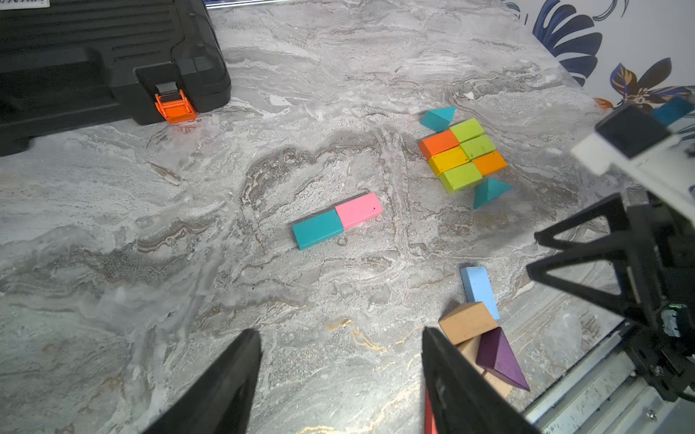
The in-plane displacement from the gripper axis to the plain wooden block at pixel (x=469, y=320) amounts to 14.7 cm to the right and 15.0 cm down.
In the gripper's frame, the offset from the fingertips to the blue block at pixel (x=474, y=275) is 17.1 cm to the right, 12.9 cm down and 17.9 cm forward.
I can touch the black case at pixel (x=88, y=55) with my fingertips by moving 28.9 cm to the left, 10.7 cm up and 25.5 cm forward.
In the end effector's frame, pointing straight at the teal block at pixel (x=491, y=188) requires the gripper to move down.
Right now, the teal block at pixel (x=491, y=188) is 34.2 cm from the gripper tips.
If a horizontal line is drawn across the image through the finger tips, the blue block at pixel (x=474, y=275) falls above it.
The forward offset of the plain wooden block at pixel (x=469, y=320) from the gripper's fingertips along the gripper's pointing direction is 13.2 cm.
